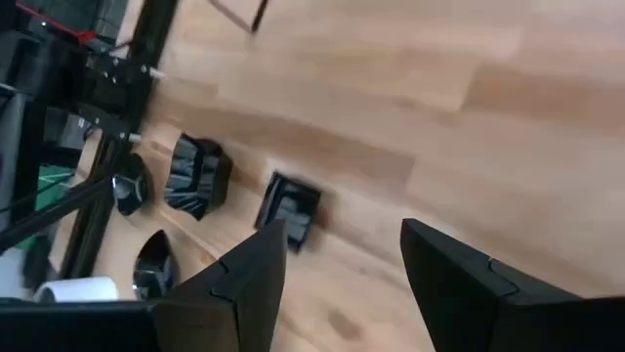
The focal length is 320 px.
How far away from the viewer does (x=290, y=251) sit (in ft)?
1.012

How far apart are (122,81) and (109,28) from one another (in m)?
2.927

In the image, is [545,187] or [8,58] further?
[8,58]

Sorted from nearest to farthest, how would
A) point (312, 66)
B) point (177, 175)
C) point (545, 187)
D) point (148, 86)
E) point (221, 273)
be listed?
point (221, 273)
point (545, 187)
point (312, 66)
point (177, 175)
point (148, 86)

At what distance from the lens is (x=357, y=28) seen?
30.3cm

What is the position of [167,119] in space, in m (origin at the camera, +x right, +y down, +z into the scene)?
(-0.224, -0.083, 0.468)

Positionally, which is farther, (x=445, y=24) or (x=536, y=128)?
(x=445, y=24)

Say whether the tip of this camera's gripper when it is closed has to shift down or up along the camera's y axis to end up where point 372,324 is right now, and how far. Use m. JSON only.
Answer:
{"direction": "down", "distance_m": 0.100}

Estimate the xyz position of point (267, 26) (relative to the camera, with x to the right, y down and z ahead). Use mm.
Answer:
(-61, -178, 376)

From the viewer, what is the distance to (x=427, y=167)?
0.814 ft

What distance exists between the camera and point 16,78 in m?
0.390

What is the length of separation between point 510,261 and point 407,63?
17.3cm

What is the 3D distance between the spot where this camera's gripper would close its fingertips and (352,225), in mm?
170

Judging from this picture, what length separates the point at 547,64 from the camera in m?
0.213

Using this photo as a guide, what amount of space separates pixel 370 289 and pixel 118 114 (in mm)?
464

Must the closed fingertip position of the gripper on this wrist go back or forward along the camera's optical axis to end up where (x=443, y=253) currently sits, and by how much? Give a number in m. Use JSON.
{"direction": "back", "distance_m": 0.033}

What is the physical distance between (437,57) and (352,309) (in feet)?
0.720

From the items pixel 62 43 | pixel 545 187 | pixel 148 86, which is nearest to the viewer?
pixel 545 187

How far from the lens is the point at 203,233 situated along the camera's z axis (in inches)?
15.17

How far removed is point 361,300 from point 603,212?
0.173 m

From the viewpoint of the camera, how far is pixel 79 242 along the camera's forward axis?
1.752 feet

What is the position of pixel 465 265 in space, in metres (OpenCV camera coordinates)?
(0.033, 0.020, 0.070)

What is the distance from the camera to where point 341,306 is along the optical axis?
0.270 meters

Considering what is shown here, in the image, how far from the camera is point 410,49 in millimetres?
270

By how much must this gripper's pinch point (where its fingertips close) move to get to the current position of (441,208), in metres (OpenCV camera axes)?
(0.082, 0.006, 0.128)

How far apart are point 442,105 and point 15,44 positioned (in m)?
0.499
